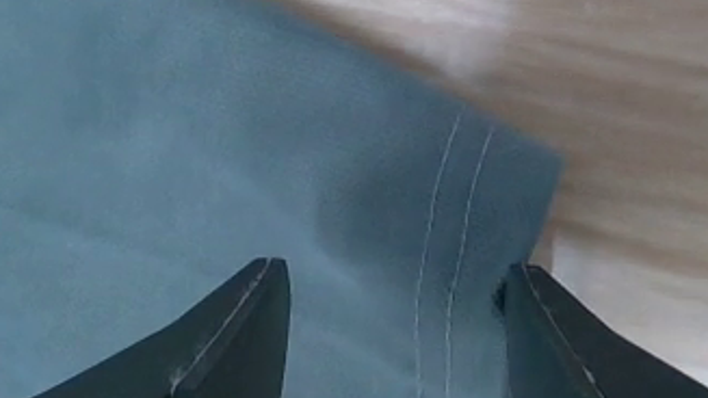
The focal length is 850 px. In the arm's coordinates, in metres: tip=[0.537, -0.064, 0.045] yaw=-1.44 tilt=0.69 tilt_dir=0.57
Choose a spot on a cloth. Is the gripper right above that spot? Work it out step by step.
Cloth: pixel (7, 133)
Going straight down, the gripper lands at: (433, 234)
Gap right in the picture ≈ -0.108 m
Gap up in the picture ≈ 0.012 m
Picture right, in the arm's axes = (cos(yaw), sin(yaw)) = (cos(-1.44), sin(-1.44)) = (0.130, -0.991)
Picture up, in the arm's axes = (-sin(yaw), cos(yaw)) = (0.991, 0.130)
Move = gap right × picture right + gap up × picture up = -0.108 × (0.130, -0.991) + 0.012 × (0.991, 0.130) = (-0.002, 0.109) m
New position = tip + move = (0.537, -0.064) + (-0.002, 0.109) = (0.535, 0.045) m
Length of the move = √((-0.002)² + 0.109²) = 0.109 m
Lined up (within 0.02 m)? 0.109 ≥ 0.02, so no
